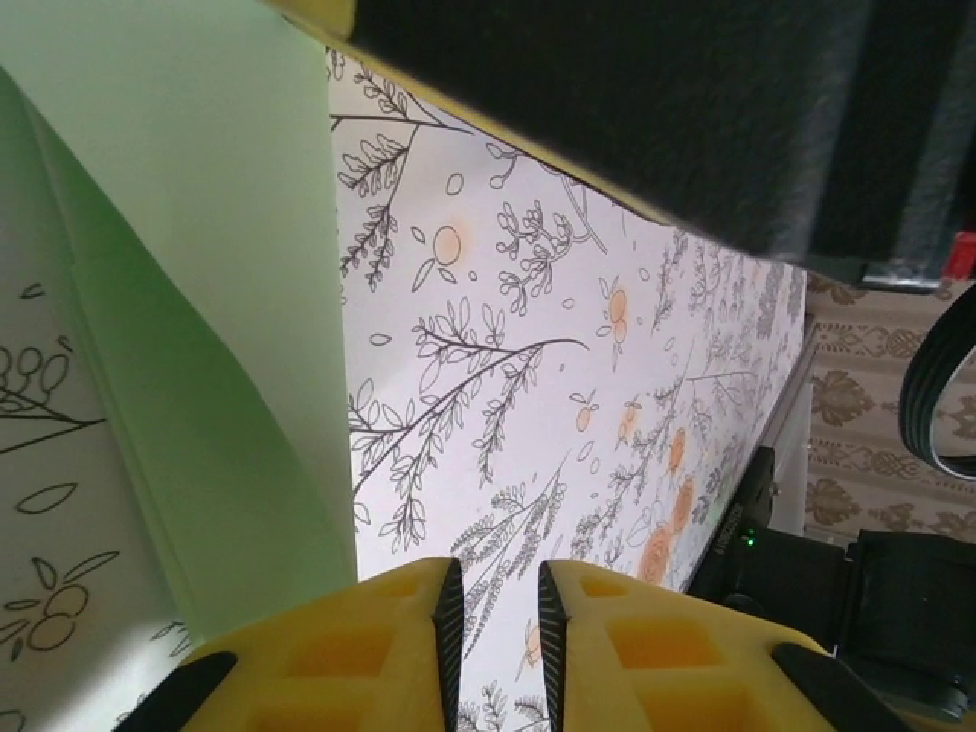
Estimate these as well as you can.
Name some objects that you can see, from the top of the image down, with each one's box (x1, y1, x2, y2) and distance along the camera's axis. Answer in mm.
- green paper sheet: [0, 0, 351, 512], 85 mm
- green paper sheet: [0, 73, 355, 639], 101 mm

